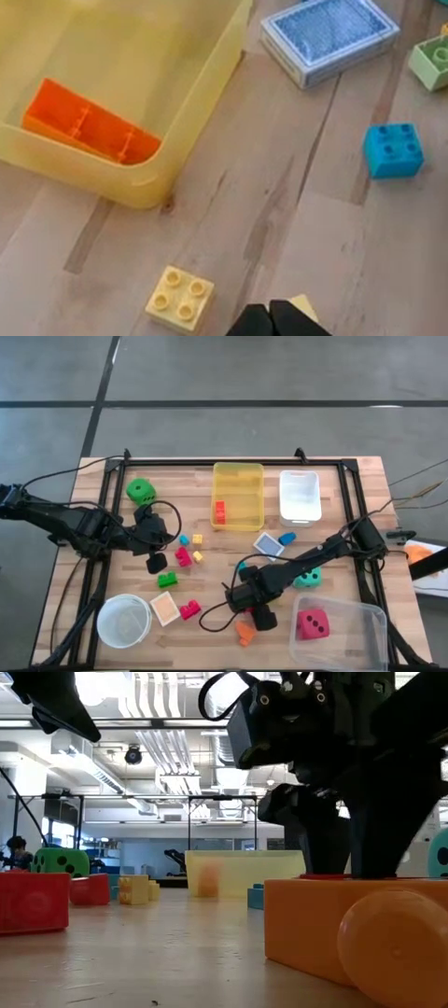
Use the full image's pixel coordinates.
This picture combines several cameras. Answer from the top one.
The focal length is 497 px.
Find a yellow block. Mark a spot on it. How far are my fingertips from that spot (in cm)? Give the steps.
Where the fingertips would meet: pixel (268, 321), depth ≈ 11.0 cm
Yellow block: pixel (182, 298), depth ≈ 29.5 cm
Ahead = object depth − fingertip depth = 29.5 − 11.0 = 18.5 cm
Right of the fingertips ≈ -3.4 cm
Down from the fingertips ≈ 1.9 cm
Straight-line distance = √(ahead² + right² + down²) = √(18.5² + (-3.4)² + 1.9²) = 18.9 cm
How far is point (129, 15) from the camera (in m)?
0.424
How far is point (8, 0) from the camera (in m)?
0.435
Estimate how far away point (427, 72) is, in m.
0.374
